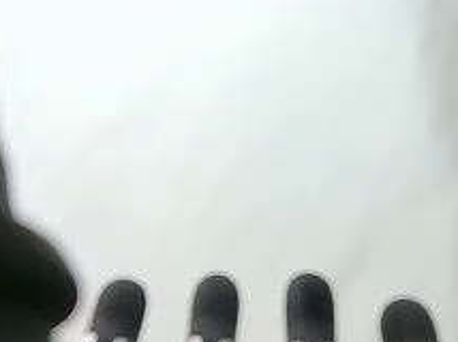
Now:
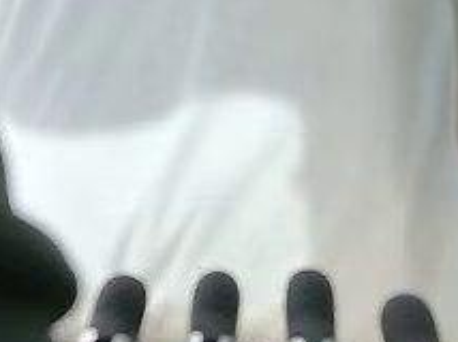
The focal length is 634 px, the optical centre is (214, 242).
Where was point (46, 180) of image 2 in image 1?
out of view
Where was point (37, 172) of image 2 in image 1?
out of view
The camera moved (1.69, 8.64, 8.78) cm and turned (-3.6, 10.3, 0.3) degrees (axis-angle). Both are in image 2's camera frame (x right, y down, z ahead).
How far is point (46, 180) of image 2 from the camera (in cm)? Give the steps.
Match in image 1: out of view, so can't triangulate
Depth by eye ≈ 33.6 cm
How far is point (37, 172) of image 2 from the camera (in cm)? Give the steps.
Match in image 1: out of view, so can't triangulate
Depth by eye ≈ 33.9 cm
